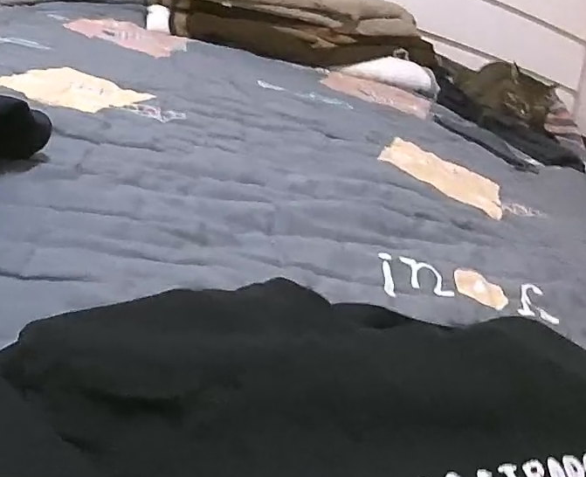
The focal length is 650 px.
> Can you tell me which is farther away, point column 429, row 63 or point column 33, row 428?
Point column 429, row 63
> does point column 562, row 348 exceed 80cm in distance from the camera
Return a boolean.
False
> Can you tell how far point column 110, row 0 is from the camera? Roughly is fine.
154cm
> Who is nearer to the camera, point column 429, row 66 or point column 500, row 167?
Point column 500, row 167
> What's the camera depth reading for point column 74, row 222? Roughly is fine.
49cm
> Estimate, in the real 3D scene, the distance from point column 33, row 428 to point column 562, row 348. Roughly is fine.
39cm
